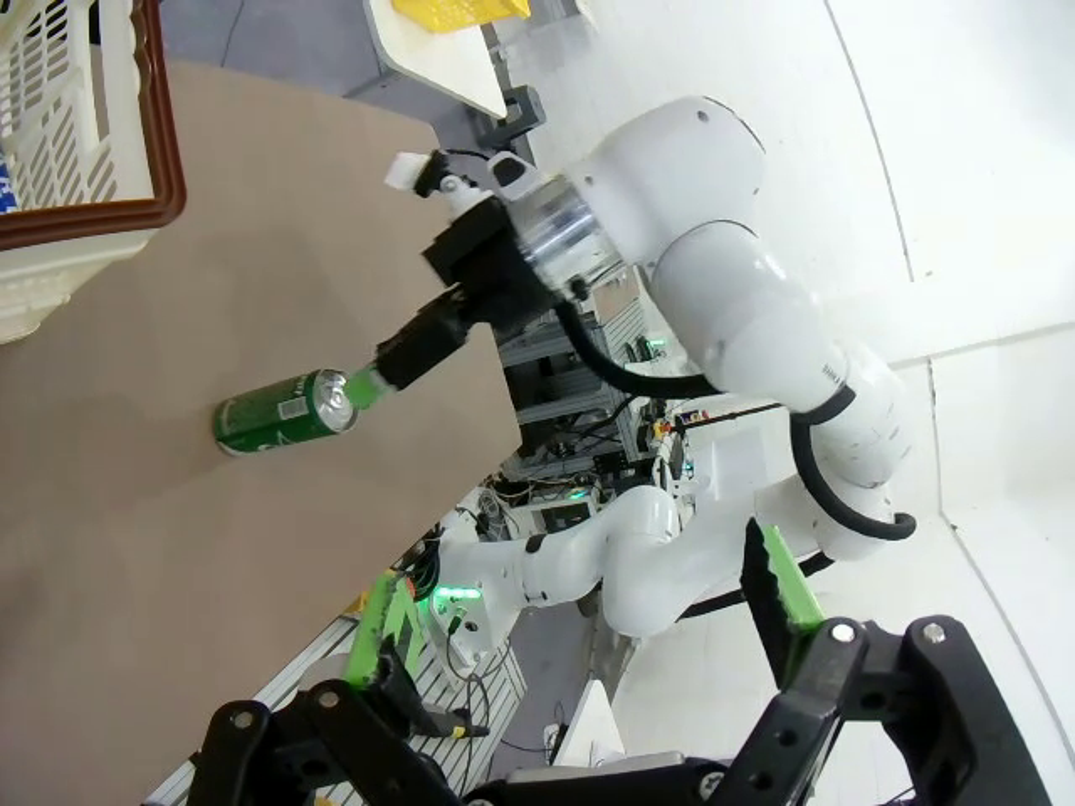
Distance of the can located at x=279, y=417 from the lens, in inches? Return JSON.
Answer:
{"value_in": 17.7}
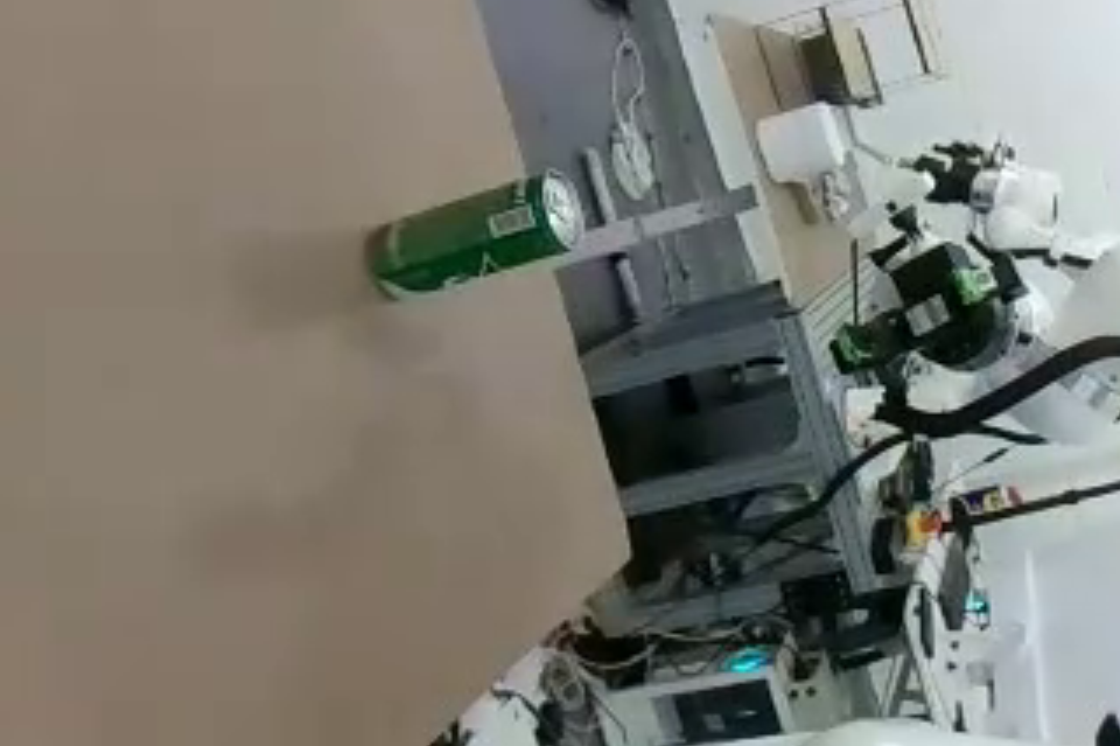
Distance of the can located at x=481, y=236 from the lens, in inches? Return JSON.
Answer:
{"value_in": 29.9}
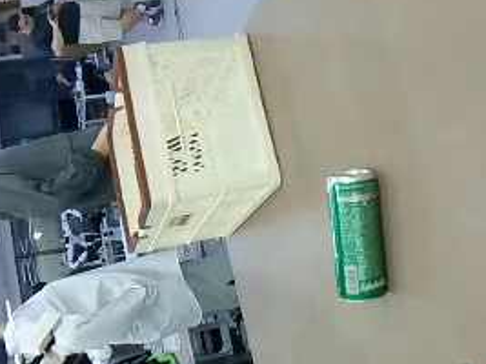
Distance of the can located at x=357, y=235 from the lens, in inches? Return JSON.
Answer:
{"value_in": 26.5}
